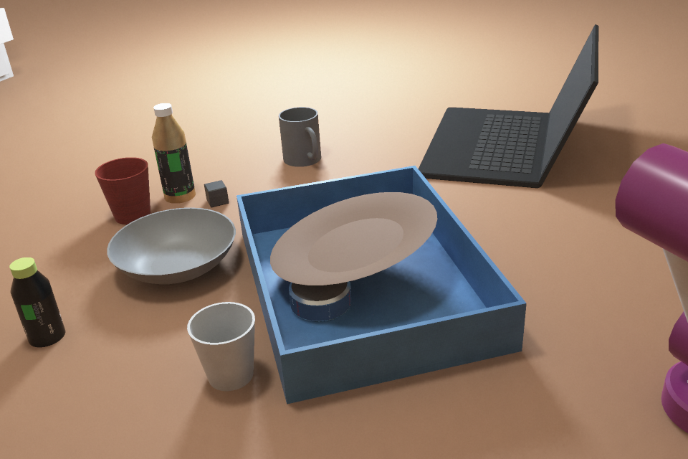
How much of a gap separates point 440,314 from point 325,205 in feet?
1.015

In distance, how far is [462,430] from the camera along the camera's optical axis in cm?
78.5

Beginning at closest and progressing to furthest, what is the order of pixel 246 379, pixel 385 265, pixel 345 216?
pixel 246 379, pixel 385 265, pixel 345 216

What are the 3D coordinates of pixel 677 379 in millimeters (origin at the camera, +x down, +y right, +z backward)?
(165, 369, -786)

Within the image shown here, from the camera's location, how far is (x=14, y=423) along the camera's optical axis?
0.833 meters

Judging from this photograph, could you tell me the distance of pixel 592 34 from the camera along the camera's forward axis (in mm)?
1363

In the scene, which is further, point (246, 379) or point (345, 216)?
point (345, 216)

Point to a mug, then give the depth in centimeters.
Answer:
(299, 136), 134.6 centimeters

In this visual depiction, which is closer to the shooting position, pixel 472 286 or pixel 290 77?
pixel 472 286

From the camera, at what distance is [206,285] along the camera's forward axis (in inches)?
41.46

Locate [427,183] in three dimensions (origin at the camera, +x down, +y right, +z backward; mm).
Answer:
(-72, 132, -1128)

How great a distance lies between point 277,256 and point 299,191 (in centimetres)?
15.5

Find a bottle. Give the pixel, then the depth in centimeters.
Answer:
(172, 156), 123.1 centimeters

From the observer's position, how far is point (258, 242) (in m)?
1.143

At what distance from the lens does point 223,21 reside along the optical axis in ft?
7.703

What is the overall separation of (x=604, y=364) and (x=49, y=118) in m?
1.366

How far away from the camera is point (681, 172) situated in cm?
56.6

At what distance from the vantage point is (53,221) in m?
1.244

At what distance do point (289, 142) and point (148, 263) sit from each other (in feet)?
1.279
